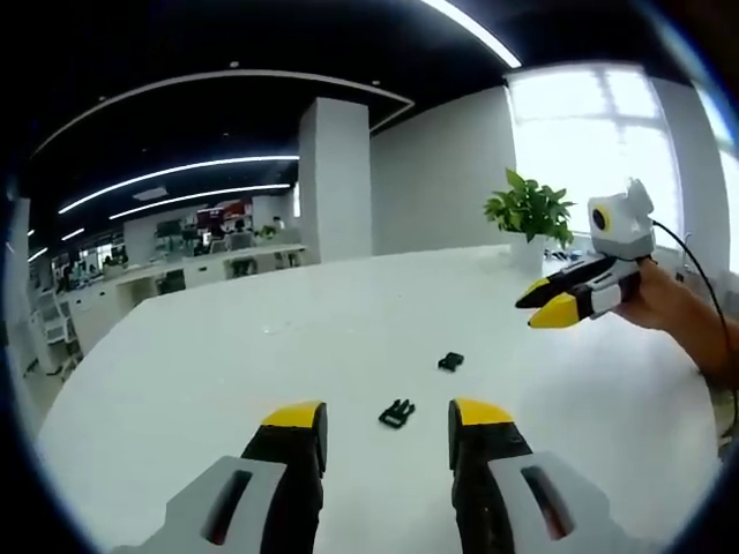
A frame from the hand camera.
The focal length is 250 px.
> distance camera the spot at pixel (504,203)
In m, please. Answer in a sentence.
The picture puts the spot at pixel (504,203) at a depth of 0.82 meters.
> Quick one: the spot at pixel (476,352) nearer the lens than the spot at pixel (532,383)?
No.
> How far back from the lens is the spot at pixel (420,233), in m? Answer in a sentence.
From the viewpoint of this photo, the spot at pixel (420,233) is 3.04 meters away.
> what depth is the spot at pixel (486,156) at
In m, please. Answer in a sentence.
In this image, the depth of the spot at pixel (486,156) is roughly 2.08 meters.
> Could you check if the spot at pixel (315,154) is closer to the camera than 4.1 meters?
Yes.
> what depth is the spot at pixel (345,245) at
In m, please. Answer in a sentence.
The spot at pixel (345,245) is at a depth of 2.65 meters.
